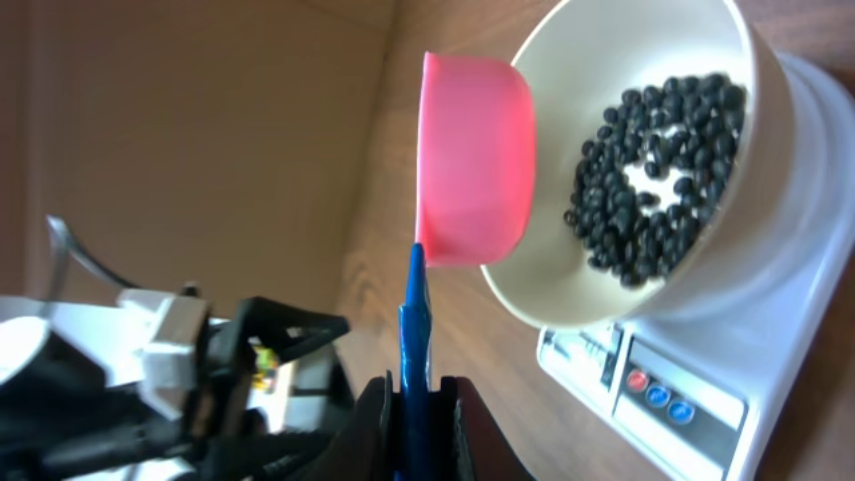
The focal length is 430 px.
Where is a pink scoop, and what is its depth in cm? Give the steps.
Location: (476, 111)
Endpoints: (418, 159), (535, 161)
Size in the image = √((535 − 418)² + (161 − 159)²) = 117 px
True size ≈ 3.6 cm
Distance = focal length × true size ÷ size in the image = 430 × 3.6 ÷ 117 = 13.2 cm
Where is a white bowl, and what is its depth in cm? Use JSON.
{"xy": [607, 46], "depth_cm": 22.8}
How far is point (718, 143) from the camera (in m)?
0.195
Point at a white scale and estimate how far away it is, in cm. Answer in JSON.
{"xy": [684, 382], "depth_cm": 22.0}
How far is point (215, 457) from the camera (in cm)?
24.0
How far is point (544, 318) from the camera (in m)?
0.212
